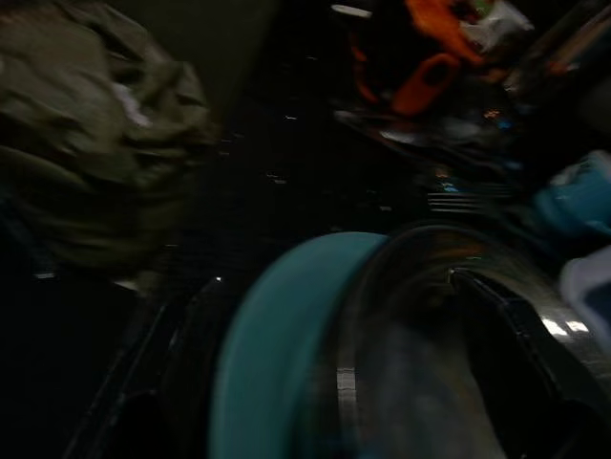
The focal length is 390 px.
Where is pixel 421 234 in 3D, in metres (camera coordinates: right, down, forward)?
(0.047, 0.005, 0.155)

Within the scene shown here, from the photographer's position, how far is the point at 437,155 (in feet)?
1.229

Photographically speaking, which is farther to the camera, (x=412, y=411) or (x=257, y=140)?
(x=257, y=140)

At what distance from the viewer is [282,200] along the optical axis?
9.69 inches

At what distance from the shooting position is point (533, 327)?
7.9 cm

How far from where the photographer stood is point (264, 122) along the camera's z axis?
28.1 centimetres

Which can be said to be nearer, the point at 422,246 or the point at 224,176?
the point at 422,246

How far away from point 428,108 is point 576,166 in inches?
6.62

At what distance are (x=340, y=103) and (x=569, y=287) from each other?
254 mm

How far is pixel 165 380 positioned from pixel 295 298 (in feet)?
0.364

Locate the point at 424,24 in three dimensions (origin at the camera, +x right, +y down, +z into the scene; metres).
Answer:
(0.107, -0.177, 0.346)

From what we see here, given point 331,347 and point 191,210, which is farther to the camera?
point 191,210

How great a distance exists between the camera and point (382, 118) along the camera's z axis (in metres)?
0.367

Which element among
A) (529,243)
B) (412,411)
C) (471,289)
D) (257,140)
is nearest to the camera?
(471,289)

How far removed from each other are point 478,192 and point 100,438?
1.239 feet

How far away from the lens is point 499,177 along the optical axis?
41.5 cm

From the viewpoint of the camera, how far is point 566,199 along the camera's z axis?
37.8 cm

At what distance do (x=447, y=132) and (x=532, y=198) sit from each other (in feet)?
0.402

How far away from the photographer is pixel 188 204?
8.22 inches

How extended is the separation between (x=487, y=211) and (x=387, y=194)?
0.119m

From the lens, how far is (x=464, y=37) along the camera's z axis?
34.8 cm

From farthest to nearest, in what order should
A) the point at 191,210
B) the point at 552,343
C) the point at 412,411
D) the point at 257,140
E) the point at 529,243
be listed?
the point at 529,243, the point at 257,140, the point at 191,210, the point at 412,411, the point at 552,343

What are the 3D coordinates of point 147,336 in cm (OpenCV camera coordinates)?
(-3.1, 2.2, 7.7)
